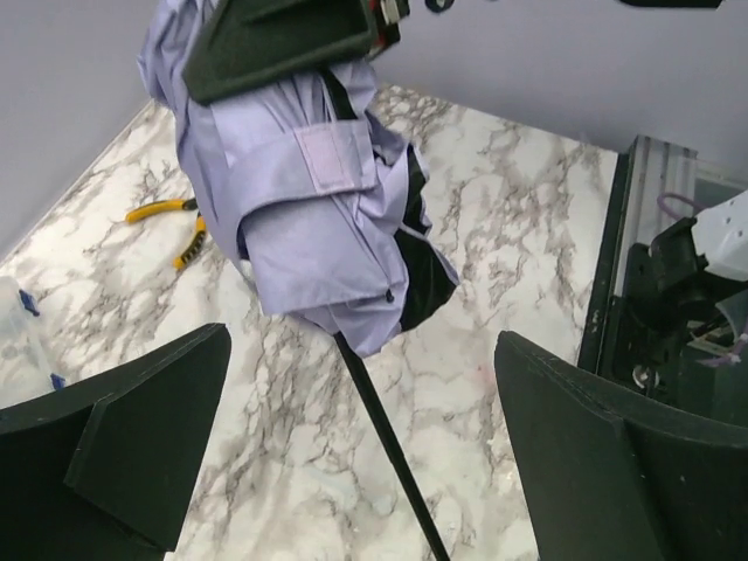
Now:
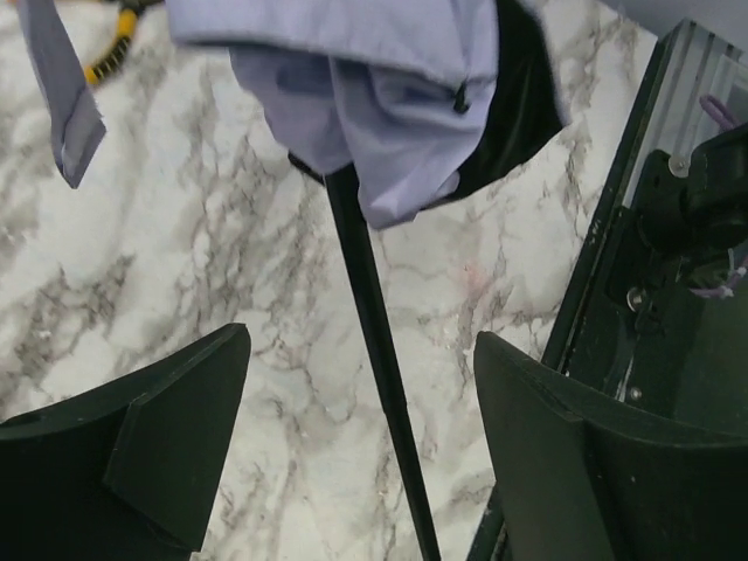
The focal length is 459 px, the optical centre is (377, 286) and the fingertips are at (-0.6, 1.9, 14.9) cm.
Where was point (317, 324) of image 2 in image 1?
[358, 431]
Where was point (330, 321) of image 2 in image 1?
[368, 428]
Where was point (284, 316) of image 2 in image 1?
[331, 426]
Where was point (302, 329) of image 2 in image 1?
[346, 436]
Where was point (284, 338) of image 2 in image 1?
[332, 445]
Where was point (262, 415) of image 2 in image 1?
[319, 514]
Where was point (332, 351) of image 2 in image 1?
[373, 453]
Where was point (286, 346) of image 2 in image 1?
[335, 452]
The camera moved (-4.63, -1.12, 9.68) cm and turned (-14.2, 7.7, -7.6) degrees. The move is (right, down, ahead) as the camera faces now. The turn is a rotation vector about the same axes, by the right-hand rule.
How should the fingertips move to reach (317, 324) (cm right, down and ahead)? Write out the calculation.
Match in image 1: (358, 431)
Lens distortion: small
Without the rotation = (358, 431) rotated by (14.2, -7.7, 7.6) degrees = (286, 307)
Disparity in x = 286 - 317 = -31 px
Pixels from centre = 286 - 377 = -91 px
Depth = (focal length * move right - pixels from centre * move ahead) / disparity = (459 * (-4.63) - (-91) * 9.68) / (-31) = (-2125.17 - (-880.88)) / (-31) = -1244.29 / (-31) = 40.1 cm
Right of the camera = (x - centre x) * depth / focal length = (317 - 377) * 40.1 / 459 = -5.2 cm
Down from the camera = (y - centre y) * depth / focal length = (324 - 286) * 40.1 / 459 = 3.3 cm
From the fingertips = (right, down, depth) - fingertips = (-5.2, 3.3, 40.1) - (-0.6, 1.9, 14.9) = (-4.6, 1.4, 25.2) cm
Between the fingers? no
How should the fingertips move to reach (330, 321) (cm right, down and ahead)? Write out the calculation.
Match in image 1: (368, 428)
Lens distortion: small
Without the rotation = (368, 428) rotated by (14.2, -7.7, 7.6) degrees = (297, 305)
Disparity in x = 297 - 330 = -33 px
Pixels from centre = 297 - 377 = -80 px
Depth = (focal length * move right - pixels from centre * move ahead) / disparity = (459 * (-4.63) - (-80) * 9.68) / (-33) = (-2125.17 - (-774.4)) / (-33) = -1350.77 / (-33) = 40.9 cm
Right of the camera = (x - centre x) * depth / focal length = (330 - 377) * 40.9 / 459 = -4.2 cm
Down from the camera = (y - centre y) * depth / focal length = (321 - 286) * 40.9 / 459 = 3.1 cm
From the fingertips = (right, down, depth) - fingertips = (-4.2, 3.1, 40.9) - (-0.6, 1.9, 14.9) = (-3.6, 1.2, 26.0) cm
Between the fingers? no
